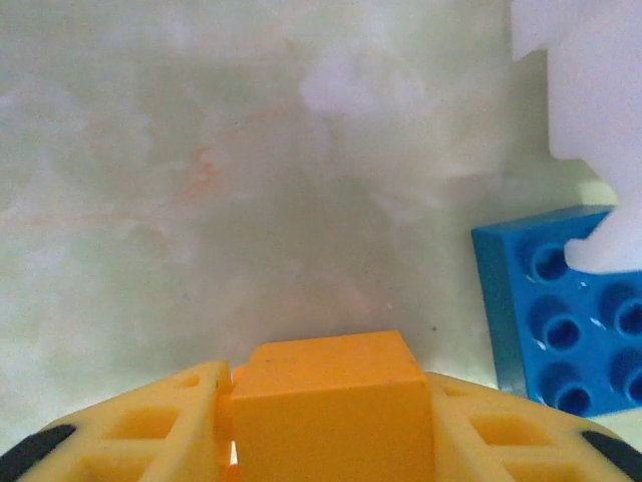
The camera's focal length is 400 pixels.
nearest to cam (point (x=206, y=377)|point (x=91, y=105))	Point (x=206, y=377)
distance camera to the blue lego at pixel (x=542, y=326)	0.088 m
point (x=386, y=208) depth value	0.106 m
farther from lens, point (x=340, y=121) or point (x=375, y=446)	Point (x=340, y=121)
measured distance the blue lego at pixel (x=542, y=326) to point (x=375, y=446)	0.046 m
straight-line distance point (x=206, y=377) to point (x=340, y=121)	0.071 m
